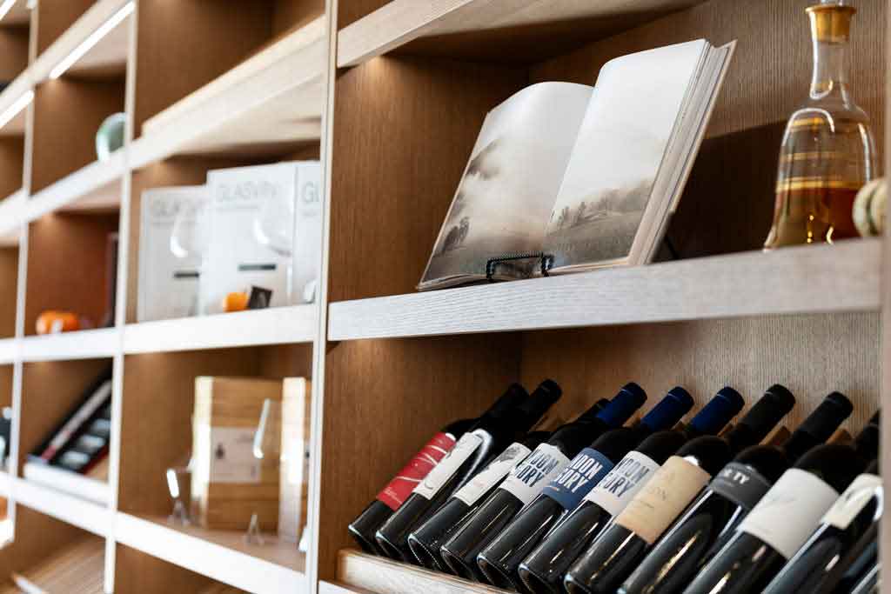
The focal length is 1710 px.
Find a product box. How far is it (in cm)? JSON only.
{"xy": [232, 453], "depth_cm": 274.0}
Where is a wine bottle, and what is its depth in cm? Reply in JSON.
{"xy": [572, 490], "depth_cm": 177.3}
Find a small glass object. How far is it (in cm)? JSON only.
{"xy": [267, 451], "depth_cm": 274.7}
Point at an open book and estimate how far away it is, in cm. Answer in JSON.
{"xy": [581, 169], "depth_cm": 187.5}
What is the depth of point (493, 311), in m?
1.815
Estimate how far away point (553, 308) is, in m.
1.729
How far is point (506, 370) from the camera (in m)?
2.256
